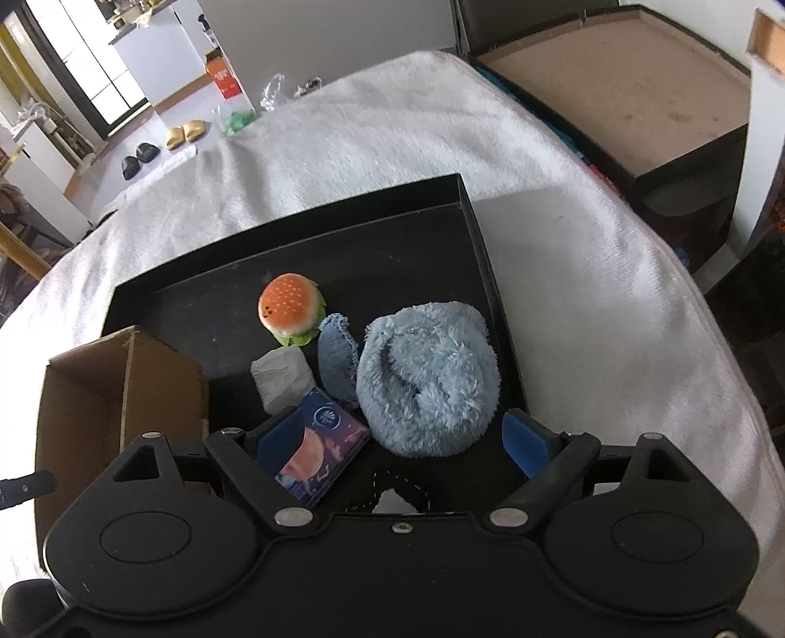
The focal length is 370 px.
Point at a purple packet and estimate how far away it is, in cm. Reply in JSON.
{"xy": [319, 456], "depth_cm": 21.7}
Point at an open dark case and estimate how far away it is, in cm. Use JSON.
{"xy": [614, 98], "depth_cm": 34.5}
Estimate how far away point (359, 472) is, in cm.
22.6
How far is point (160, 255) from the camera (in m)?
0.39
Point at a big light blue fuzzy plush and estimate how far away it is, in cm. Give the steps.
Location: (427, 378)
Edge pixels: (413, 306), (442, 456)
Size in the image = √((442 - 413)² + (456 - 306)²) = 153 px
Real size ≈ 8.4 cm
Depth = focal length · real size / size in the image = 370 · 8.4 / 153 = 20.3 cm
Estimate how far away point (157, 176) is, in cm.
135.1
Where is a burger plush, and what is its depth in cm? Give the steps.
Location: (292, 314)
Edge pixels: (269, 331), (317, 286)
Size in the image = √((317 - 269)² + (331 - 286)²) = 66 px
Real size ≈ 5.0 cm
Depth = focal length · real size / size in the image = 370 · 5.0 / 66 = 28.0 cm
